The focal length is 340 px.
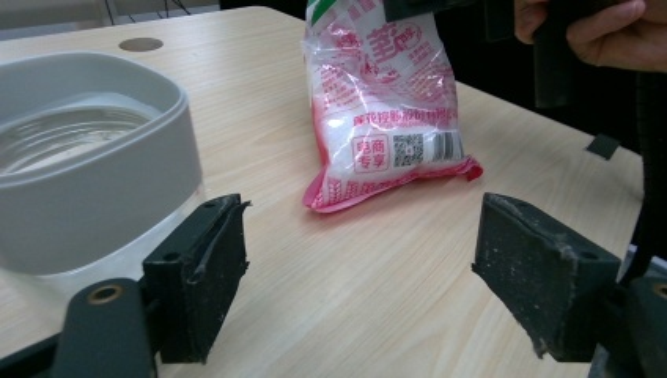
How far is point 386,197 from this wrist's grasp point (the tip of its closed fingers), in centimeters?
14.3

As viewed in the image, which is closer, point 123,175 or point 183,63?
point 123,175

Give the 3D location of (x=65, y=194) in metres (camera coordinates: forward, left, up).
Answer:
(0.091, 0.072, -0.001)

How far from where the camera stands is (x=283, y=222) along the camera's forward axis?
221mm

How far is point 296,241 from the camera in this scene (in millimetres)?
210

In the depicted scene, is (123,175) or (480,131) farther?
(480,131)

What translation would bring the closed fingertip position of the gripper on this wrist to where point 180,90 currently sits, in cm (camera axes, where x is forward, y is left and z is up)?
(0.6, 6.4, 4.2)

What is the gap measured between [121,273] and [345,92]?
193 mm

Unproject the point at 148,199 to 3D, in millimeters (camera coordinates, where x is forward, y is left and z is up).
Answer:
(112, 61, -3)

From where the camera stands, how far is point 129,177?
0.103 m

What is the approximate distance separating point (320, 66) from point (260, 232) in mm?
138

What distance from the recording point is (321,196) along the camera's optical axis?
22.6cm

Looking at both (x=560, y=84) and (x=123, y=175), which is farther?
(x=560, y=84)

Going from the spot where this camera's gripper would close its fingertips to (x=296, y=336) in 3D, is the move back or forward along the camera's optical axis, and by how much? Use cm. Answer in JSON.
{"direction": "forward", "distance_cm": 5.2}

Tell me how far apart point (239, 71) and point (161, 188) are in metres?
0.310

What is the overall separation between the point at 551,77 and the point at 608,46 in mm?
34

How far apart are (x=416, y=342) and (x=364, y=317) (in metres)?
0.028

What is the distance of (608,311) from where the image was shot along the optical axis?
2.49 inches

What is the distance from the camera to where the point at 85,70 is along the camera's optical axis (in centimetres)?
13.7

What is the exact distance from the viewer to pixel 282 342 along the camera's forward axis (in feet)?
0.532

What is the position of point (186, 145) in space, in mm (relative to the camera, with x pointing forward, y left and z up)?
(123, 53, 16)

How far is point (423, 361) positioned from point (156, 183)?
0.143 metres

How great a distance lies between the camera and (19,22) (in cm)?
123.6

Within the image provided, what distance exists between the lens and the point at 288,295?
0.182 m

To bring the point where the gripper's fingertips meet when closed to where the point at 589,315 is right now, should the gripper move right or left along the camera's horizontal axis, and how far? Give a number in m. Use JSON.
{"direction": "right", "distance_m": 0.040}

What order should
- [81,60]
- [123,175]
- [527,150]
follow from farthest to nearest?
[527,150]
[81,60]
[123,175]

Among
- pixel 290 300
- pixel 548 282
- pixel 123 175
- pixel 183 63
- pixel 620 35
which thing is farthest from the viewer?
pixel 183 63
